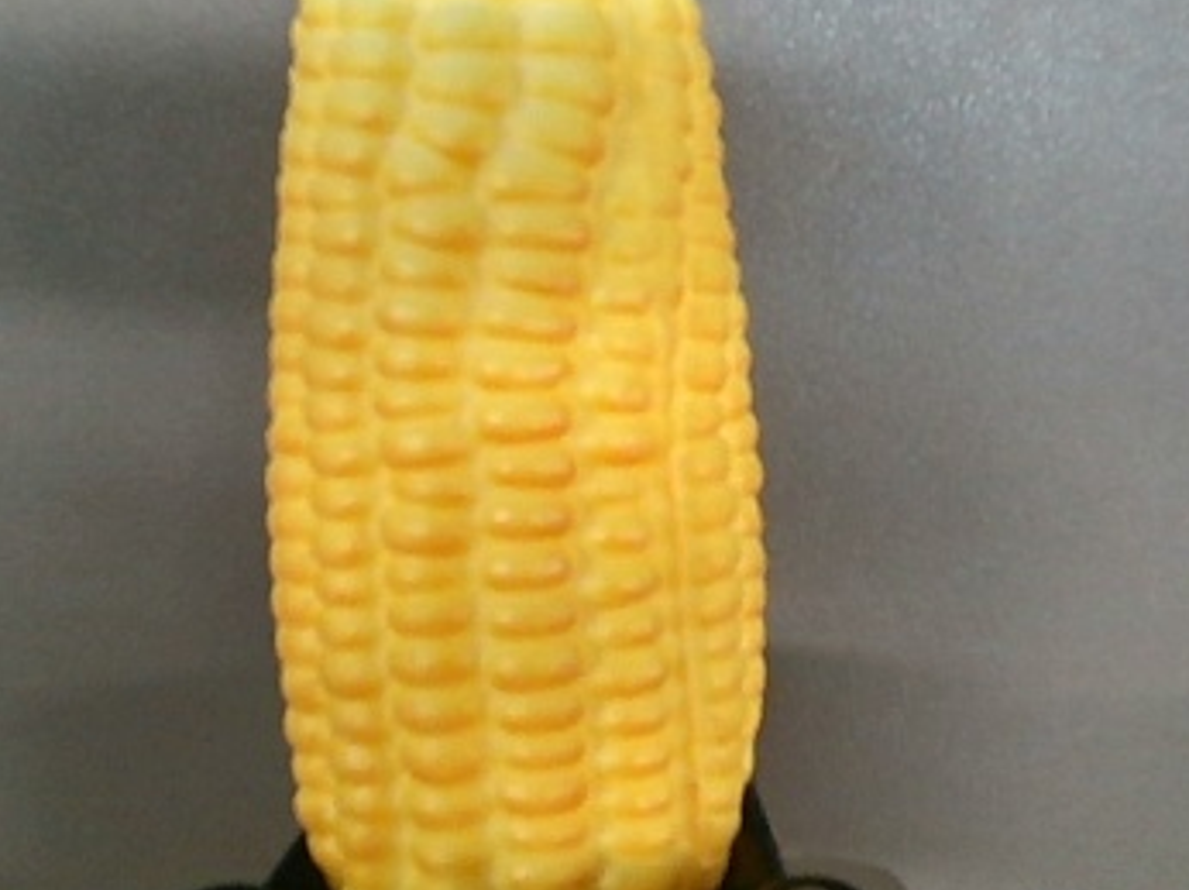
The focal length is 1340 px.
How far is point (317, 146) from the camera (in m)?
0.106
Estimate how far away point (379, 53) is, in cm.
10.3
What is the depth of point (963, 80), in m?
0.154
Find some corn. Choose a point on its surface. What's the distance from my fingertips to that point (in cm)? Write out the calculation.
Where the fingertips would meet: at (553, 792), depth ≈ 16.4 cm
Corn: at (513, 524), depth ≈ 10.5 cm
Forward = object depth - fingertip depth = 10.5 - 16.4 = -5.9 cm
Right of the fingertips ≈ 0.1 cm
Down from the fingertips ≈ -4.3 cm
Distance = sqrt(forward^2 + right^2 + down^2) = sqrt((-5.9)^2 + 0.1^2 + (-4.3)^2) = 7.3 cm
